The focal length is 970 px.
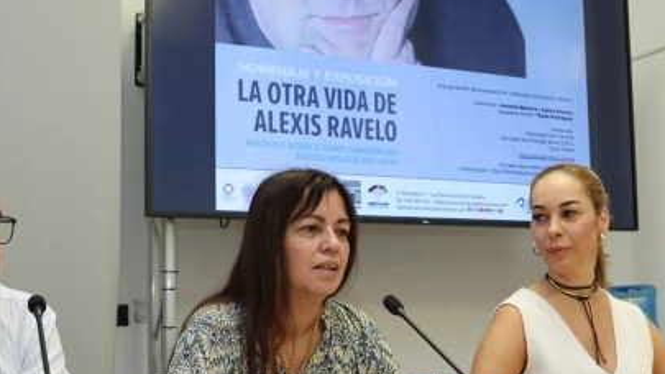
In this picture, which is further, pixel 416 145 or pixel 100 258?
pixel 416 145

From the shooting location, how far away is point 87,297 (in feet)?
8.50

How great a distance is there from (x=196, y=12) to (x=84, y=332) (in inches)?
49.4

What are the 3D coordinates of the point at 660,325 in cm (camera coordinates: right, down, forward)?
(146, 61, 424)

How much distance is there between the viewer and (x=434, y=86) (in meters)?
3.78

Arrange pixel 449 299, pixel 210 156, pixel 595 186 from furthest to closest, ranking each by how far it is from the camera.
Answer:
1. pixel 449 299
2. pixel 210 156
3. pixel 595 186

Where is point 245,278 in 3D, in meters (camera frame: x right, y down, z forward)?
(-0.18, 0.19, 2.02)

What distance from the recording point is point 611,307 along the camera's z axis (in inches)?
95.3

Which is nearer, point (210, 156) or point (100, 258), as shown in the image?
point (100, 258)

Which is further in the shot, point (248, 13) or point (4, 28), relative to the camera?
point (248, 13)

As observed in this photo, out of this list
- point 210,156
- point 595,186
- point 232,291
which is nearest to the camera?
point 232,291

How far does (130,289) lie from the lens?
134 inches

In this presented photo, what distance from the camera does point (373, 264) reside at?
12.5 feet

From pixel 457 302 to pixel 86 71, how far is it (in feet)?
6.35

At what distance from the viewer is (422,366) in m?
3.87

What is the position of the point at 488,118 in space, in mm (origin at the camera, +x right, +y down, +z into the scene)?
(622, -272, 3873)

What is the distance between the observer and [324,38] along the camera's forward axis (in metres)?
3.61

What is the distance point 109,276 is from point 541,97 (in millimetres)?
2090

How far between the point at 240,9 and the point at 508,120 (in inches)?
46.6

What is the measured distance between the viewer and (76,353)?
2.57 metres

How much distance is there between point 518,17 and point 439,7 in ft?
1.26

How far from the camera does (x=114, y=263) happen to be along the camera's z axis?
2.66m

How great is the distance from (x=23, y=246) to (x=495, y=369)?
124 centimetres
